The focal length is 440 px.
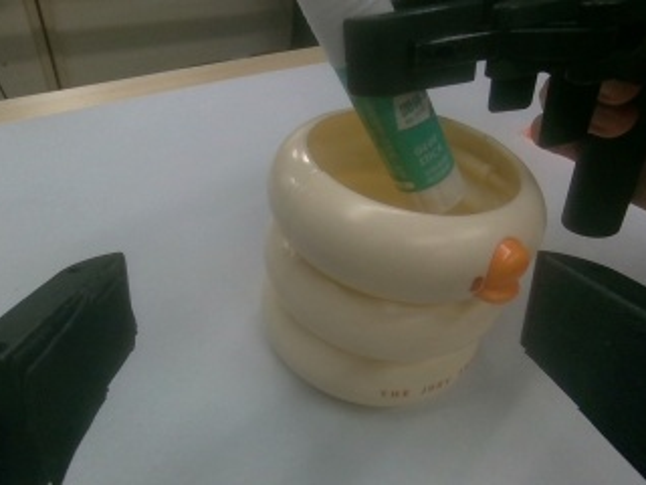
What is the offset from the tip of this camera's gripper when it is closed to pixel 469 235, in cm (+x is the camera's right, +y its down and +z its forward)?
(4.4, -1.0, 2.2)

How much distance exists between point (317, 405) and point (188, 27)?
5.272 feet

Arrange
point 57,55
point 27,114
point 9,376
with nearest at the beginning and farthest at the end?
point 9,376, point 27,114, point 57,55

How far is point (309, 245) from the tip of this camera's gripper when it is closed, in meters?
0.035

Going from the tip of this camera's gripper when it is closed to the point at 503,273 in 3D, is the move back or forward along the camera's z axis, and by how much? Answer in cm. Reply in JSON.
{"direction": "forward", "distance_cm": 2.4}

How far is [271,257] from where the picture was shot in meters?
0.182

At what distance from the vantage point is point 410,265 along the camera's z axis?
135mm

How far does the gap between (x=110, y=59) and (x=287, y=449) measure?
1545 mm

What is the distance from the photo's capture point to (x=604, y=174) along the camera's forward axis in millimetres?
188

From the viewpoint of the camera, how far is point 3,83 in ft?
3.891

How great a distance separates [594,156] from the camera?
0.185 m

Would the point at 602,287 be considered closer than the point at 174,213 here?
Yes

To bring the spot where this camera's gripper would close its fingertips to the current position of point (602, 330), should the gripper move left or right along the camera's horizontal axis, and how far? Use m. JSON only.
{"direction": "right", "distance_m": 0.050}

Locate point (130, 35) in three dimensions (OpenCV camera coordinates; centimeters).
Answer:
(-63.3, -68.0, 138.1)

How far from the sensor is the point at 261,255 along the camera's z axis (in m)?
0.259

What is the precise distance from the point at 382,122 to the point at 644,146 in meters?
0.106

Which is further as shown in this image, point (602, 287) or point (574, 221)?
point (574, 221)

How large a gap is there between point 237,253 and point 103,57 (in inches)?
56.13

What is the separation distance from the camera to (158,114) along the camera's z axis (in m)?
0.375

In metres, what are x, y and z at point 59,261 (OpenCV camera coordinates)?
(-0.148, 0.011, 0.233)

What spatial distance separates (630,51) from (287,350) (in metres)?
0.154

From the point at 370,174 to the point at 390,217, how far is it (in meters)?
0.074

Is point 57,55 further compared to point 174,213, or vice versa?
point 57,55

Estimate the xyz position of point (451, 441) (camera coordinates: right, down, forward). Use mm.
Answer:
(53, 84, 188)

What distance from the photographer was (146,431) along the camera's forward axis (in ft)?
0.563

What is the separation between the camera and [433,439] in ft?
0.615

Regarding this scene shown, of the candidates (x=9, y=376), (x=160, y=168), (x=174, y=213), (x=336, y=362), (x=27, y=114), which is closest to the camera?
(x=9, y=376)
